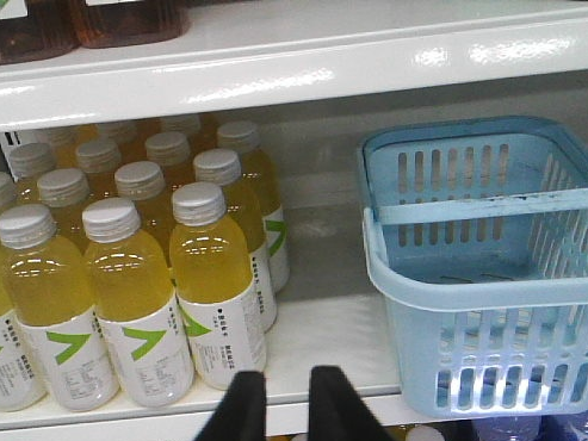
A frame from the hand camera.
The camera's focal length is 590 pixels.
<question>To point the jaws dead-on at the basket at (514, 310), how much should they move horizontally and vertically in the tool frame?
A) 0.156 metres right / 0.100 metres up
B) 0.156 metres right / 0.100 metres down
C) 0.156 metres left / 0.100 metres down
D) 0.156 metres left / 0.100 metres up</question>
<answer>B) 0.156 metres right / 0.100 metres down</answer>
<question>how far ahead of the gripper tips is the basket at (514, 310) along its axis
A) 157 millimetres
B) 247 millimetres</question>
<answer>B) 247 millimetres</answer>
